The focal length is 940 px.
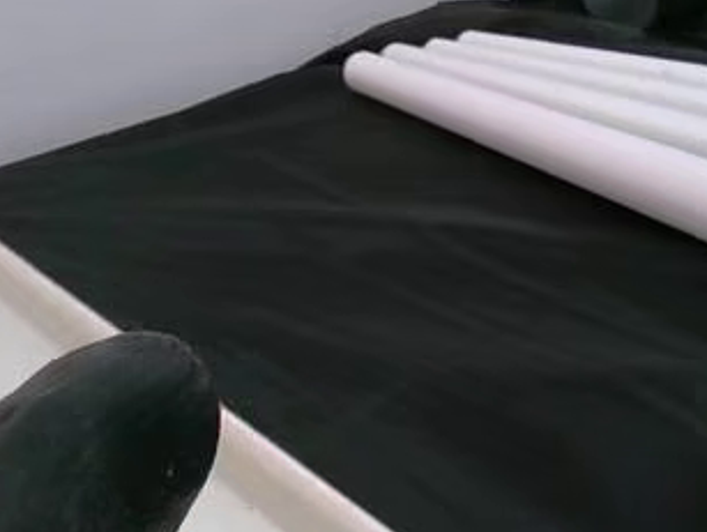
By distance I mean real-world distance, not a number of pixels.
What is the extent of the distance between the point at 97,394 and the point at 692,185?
381 mm

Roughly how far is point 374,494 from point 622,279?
16.3cm

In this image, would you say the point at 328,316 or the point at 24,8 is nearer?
the point at 328,316

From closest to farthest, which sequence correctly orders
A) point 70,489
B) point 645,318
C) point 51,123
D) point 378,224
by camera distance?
point 70,489 < point 645,318 < point 378,224 < point 51,123

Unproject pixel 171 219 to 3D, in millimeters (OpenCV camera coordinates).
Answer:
(-88, -22, 461)

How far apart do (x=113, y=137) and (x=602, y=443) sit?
384mm

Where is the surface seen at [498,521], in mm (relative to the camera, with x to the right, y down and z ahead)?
(42, 74, 266)

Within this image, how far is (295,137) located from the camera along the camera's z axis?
0.561m

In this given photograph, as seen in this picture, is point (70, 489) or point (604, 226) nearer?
point (70, 489)

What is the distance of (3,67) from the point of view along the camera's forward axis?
0.529 m

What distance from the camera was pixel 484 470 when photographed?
28.6cm

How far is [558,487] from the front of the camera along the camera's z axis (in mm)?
278

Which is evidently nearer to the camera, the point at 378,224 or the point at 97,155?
the point at 378,224

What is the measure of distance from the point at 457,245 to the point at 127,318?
14.6cm

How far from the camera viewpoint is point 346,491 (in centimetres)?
28.1

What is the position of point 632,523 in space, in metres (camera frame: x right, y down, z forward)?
(0.080, 0.074, 0.262)

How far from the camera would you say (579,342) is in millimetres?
345

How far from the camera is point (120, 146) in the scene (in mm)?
573

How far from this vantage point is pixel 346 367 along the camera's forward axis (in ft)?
1.121

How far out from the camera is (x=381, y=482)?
284 mm

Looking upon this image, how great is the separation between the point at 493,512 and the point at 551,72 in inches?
14.30

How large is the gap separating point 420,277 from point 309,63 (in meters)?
0.328

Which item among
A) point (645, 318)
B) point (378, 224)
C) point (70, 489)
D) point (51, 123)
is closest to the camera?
point (70, 489)
